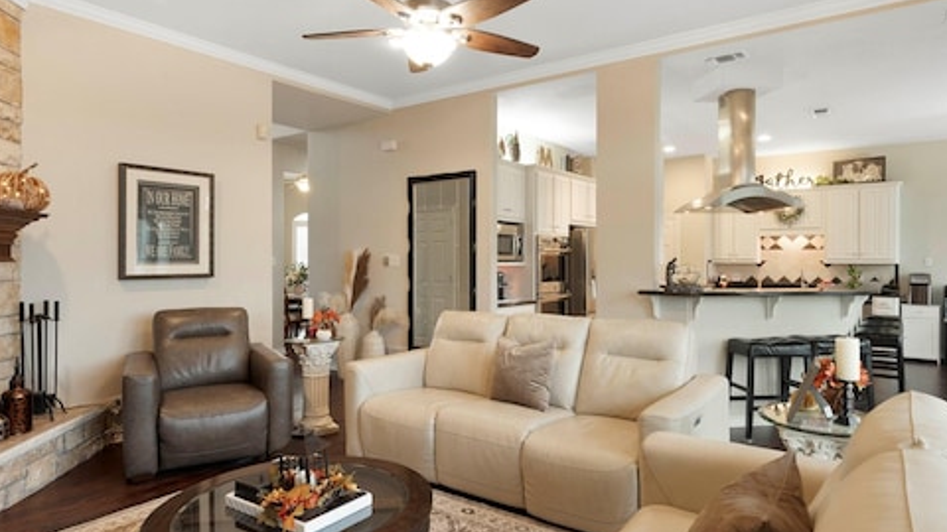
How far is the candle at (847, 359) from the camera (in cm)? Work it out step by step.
Opposite edges: (847, 336), (847, 383)
Actual size ~ 19.0 cm
Size in the image = 383 - 336 = 47 px
Focal length ~ 570 px
Distance from the camera = focal length * actual size / size in the image = 570 * 19.0 / 47 = 230.4 cm
